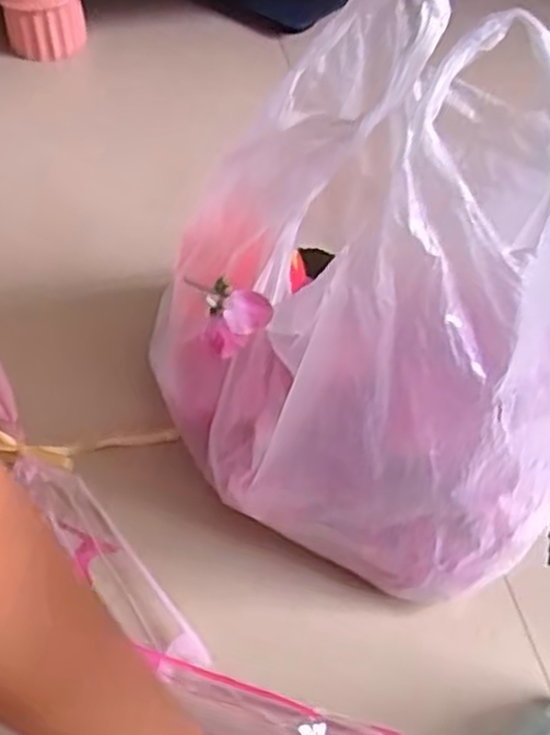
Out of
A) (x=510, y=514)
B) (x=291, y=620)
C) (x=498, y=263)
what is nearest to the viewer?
(x=498, y=263)

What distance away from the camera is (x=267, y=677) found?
1.568 ft

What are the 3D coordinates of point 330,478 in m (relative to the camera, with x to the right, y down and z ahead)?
(0.030, 0.061, 0.448)

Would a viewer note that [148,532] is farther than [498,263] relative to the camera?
Yes

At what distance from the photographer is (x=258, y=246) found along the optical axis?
0.467 m

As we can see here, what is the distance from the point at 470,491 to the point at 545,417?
0.055 meters

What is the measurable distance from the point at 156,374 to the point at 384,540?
0.217 metres

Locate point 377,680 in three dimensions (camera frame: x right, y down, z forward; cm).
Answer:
(6.1, 18.6, 48.1)

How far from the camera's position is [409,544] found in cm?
47.3

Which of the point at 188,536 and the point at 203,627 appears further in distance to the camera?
the point at 188,536

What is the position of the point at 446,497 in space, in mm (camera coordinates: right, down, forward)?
(92, 70, 442)

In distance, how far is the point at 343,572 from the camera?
0.531 metres

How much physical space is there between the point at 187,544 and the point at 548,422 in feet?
0.806

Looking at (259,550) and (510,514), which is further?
(259,550)

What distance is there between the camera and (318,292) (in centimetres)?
42.1

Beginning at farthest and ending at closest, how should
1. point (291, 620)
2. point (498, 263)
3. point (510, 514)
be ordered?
1. point (291, 620)
2. point (510, 514)
3. point (498, 263)

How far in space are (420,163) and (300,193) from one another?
92mm

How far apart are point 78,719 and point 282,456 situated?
0.217m

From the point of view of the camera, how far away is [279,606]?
51.5 cm

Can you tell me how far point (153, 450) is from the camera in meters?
0.591

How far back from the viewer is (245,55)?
97.5cm

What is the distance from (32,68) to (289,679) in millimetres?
749

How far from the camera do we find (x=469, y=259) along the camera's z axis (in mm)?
383
